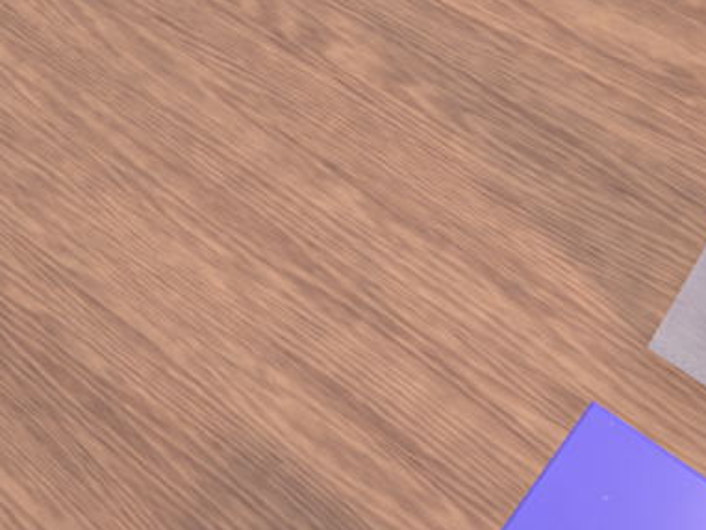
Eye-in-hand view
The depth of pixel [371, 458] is 1.15 m.
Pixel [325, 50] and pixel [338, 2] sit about 0.10 m from each other.
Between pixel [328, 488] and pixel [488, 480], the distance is 0.22 m.
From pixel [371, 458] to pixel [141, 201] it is 0.56 m.
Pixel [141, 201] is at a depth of 1.36 m.
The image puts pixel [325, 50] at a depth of 1.40 m.
